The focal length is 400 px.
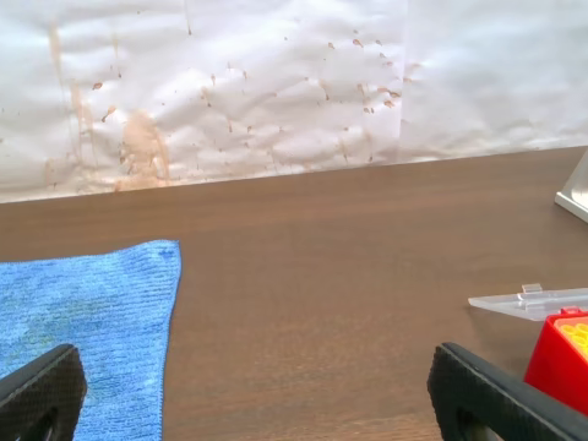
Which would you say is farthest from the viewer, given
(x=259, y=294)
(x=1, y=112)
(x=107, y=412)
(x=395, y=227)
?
(x=1, y=112)

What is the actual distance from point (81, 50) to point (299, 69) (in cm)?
30.2

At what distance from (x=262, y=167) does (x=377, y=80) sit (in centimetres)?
21.0

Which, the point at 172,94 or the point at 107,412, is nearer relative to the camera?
the point at 107,412

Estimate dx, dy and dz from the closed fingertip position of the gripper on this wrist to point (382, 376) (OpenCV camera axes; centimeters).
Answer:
(7.6, 8.0, 20.7)

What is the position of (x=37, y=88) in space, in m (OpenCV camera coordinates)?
(-0.361, -0.186, 0.519)

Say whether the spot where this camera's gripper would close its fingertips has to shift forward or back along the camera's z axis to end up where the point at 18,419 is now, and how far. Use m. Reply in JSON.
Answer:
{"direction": "back", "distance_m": 0.026}

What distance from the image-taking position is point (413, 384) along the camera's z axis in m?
0.297

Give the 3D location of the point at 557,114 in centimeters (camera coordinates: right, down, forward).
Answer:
(40.8, -16.5, 66.9)

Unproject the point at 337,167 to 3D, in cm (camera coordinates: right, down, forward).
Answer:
(6.7, -8.5, 64.5)

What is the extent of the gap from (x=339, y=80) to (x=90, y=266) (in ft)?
1.381

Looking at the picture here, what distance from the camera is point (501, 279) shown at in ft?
1.313

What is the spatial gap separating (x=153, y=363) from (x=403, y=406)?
0.620ft

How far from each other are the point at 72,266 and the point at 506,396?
451 millimetres

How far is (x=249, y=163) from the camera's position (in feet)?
2.030

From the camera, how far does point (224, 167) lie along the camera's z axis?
61.5 centimetres

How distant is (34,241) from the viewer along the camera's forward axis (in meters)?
0.472

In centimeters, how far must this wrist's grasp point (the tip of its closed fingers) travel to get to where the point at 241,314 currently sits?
27.2

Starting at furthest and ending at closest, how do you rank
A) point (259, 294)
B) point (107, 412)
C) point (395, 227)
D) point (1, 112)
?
point (1, 112) → point (395, 227) → point (259, 294) → point (107, 412)

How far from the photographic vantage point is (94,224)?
19.98 inches

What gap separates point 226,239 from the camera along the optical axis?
469 millimetres

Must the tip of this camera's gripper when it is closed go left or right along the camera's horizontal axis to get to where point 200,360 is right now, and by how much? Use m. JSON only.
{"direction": "left", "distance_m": 0.064}

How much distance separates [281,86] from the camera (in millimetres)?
575

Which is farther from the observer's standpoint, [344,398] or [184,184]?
[184,184]

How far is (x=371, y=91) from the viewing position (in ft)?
1.965

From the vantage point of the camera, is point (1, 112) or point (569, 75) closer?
point (1, 112)

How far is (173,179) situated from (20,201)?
245 mm
